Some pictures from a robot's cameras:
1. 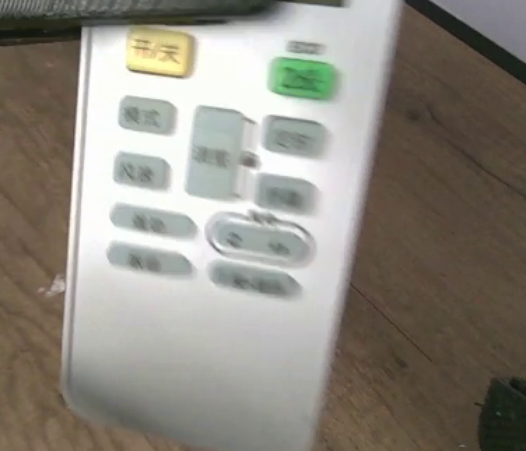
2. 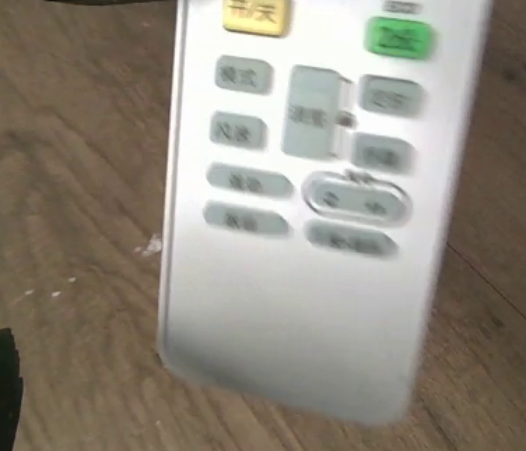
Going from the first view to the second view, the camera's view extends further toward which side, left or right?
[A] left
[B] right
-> [A]
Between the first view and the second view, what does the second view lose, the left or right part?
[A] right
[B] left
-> [A]
